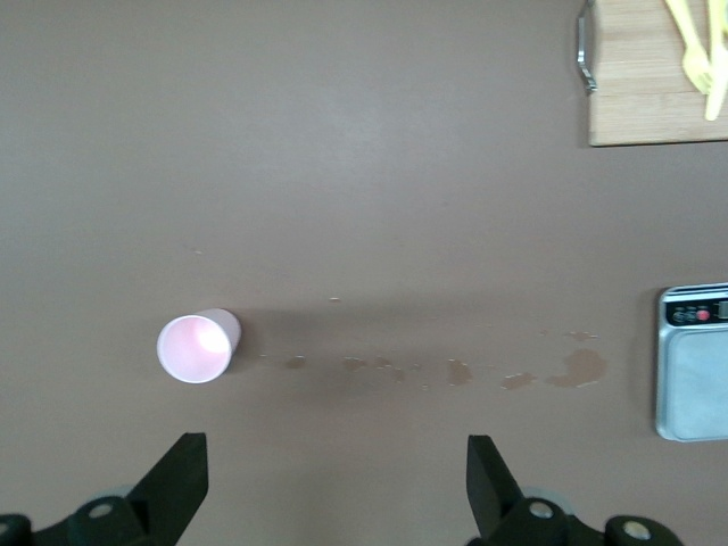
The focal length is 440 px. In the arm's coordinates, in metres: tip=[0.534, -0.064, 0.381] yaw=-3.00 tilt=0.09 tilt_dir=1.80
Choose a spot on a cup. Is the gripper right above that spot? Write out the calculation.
Cup: pixel (196, 346)
Where the gripper would land: (356, 272)
Error right in the image: about -0.198 m
Error up in the image: about -0.084 m
Image right, in the arm's axes = (cos(yaw), sin(yaw)) = (cos(-3.00), sin(-3.00)) = (-0.990, -0.141)
Image up, in the arm's axes = (-sin(yaw), cos(yaw)) = (0.141, -0.990)
Move = error right * image right + error up * image up = -0.198 * (-0.990, -0.141) + (-0.084) * (0.141, -0.990) = (0.184, 0.111) m
Target = tip + move = (0.534, -0.064) + (0.184, 0.111) = (0.718, 0.047) m
Distance to move = sqrt(0.184^2 + 0.111^2) = 0.215 m
Lined up (within 0.02 m)? 0.215 >= 0.02, so no
